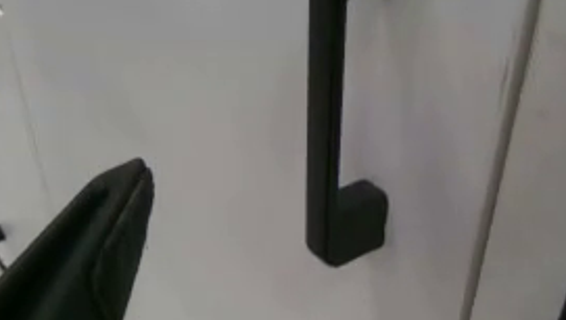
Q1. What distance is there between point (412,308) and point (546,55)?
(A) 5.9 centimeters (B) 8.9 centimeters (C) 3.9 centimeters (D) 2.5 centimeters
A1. B

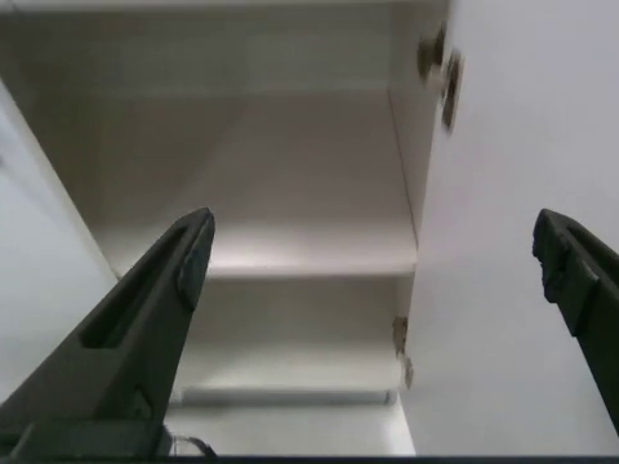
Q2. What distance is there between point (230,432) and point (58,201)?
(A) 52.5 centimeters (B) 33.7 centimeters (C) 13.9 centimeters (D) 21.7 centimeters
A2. A

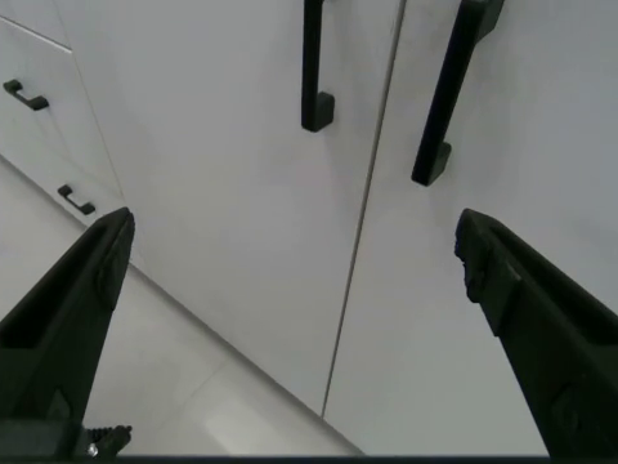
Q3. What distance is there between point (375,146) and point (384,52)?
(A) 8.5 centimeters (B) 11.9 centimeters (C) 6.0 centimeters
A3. C

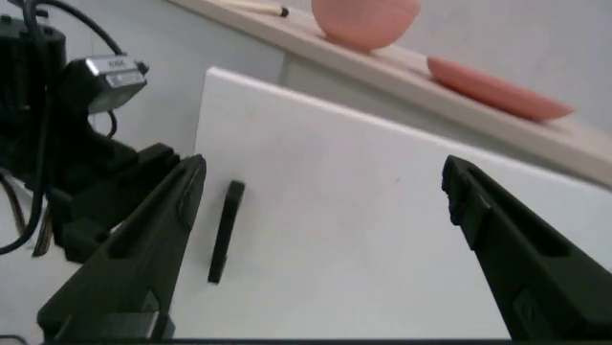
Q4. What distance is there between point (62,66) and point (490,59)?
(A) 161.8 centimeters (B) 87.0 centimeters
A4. B

